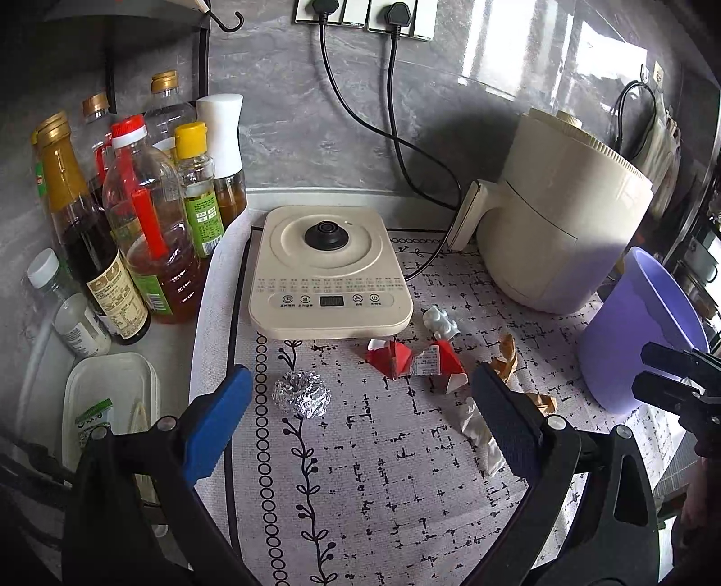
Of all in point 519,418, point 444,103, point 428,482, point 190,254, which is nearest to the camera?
point 519,418

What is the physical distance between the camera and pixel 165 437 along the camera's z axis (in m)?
0.059

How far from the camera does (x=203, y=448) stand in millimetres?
66

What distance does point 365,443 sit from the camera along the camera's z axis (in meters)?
0.212

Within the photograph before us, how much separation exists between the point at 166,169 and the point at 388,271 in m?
0.262

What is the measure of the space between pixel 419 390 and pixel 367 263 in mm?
156

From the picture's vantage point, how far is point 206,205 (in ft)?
0.869

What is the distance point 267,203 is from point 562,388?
0.490 m

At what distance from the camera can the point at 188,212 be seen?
259 mm

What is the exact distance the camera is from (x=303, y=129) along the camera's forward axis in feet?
1.090

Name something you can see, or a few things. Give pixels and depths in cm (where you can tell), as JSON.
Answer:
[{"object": "lidded box", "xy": [108, 406]}, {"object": "cream air fryer", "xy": [563, 217], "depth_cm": 24.9}, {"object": "red carton", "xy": [392, 359], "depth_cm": 25.3}, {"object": "bin", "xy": [645, 329]}, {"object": "foil ball", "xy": [301, 397], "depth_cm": 19.7}]

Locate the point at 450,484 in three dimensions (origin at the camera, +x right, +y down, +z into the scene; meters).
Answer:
(0.079, 0.170, 0.188)

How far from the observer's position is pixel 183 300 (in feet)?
0.823

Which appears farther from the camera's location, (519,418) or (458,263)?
(458,263)

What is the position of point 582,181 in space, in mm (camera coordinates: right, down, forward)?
(245, -118, 213)

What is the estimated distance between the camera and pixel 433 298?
1.126ft

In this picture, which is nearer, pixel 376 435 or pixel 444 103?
pixel 376 435

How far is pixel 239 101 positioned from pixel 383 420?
0.368 metres
